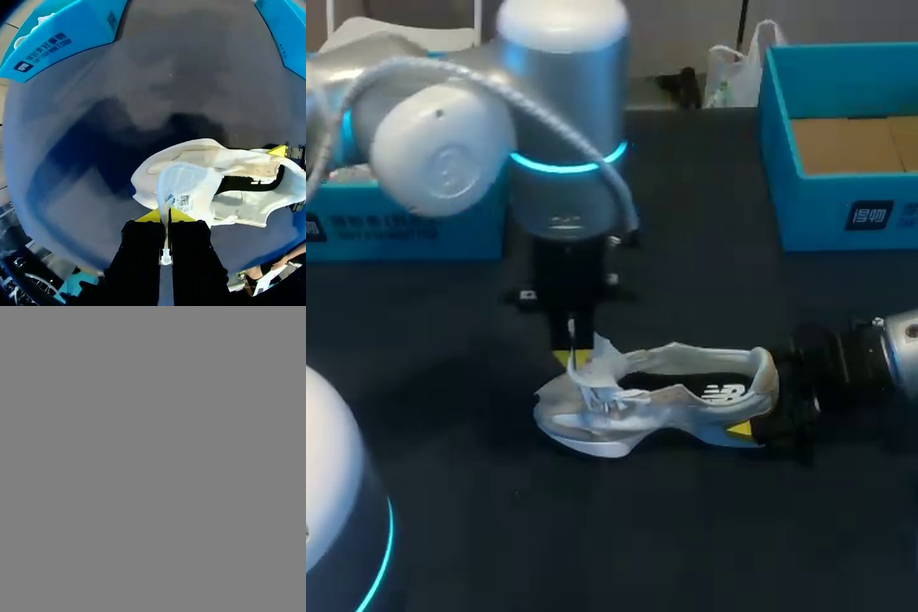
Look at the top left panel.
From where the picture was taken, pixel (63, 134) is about 24.1 cm away.
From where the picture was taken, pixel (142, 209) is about 24.1 cm away.
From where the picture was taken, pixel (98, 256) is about 28.3 cm away.
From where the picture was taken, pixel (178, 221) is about 9.1 cm away.
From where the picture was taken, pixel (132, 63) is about 20.7 cm away.
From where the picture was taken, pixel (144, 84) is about 21.0 cm away.
